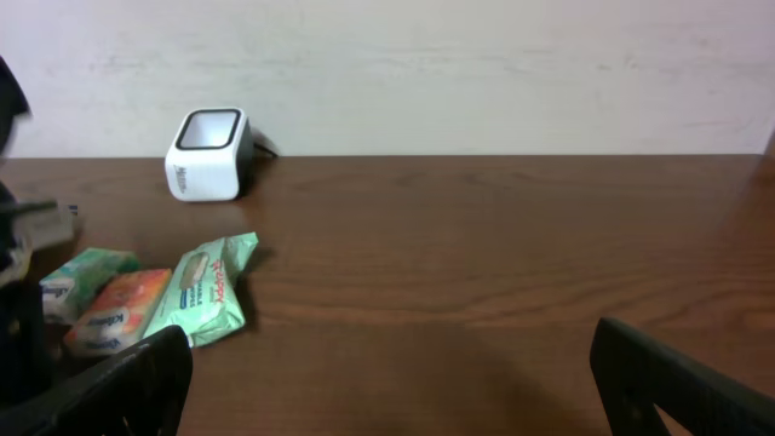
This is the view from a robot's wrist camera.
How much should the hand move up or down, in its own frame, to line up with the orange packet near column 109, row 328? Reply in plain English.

In the gripper's frame, the vertical correction needed to align with the orange packet near column 109, row 328 is 12.2 centimetres down.

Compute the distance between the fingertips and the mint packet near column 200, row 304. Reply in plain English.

The straight-line distance between the gripper tips and the mint packet near column 200, row 304 is 24.3 centimetres.

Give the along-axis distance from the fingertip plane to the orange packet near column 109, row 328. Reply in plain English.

The gripper's remaining advance to be level with the orange packet near column 109, row 328 is 15.1 centimetres.

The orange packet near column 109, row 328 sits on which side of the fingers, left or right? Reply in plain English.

For alignment with the orange packet near column 109, row 328, the direction of travel is left.

